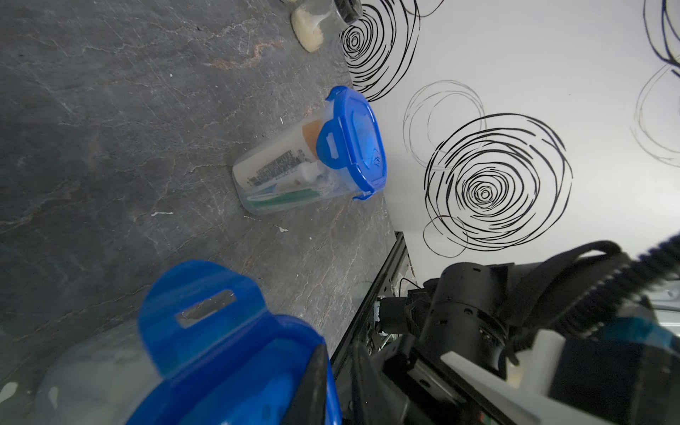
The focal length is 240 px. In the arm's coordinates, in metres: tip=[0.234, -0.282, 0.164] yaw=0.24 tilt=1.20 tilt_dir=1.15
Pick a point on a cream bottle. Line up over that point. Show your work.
Cream bottle: pixel (272, 162)
Where the gripper would land: (158, 332)
Error right in the picture ≈ 0.038 m
Error up in the picture ≈ 0.136 m
Picture right, in the arm's axes = (cos(yaw), sin(yaw)) = (cos(0.24), sin(0.24)) = (0.971, 0.238)
Picture up, in the arm's axes = (-sin(yaw), cos(yaw)) = (-0.238, 0.971)
Move = error right × picture right + error up × picture up = 0.038 × (0.971, 0.238) + 0.136 × (-0.238, 0.971) = (0.005, 0.141) m
Target = tip + move = (0.234, -0.282) + (0.005, 0.141) = (0.239, -0.141) m
Length of the move = √(0.005² + 0.141²) = 0.141 m
Already lined up (within 0.02 m)? 0.141 ≥ 0.02, so no
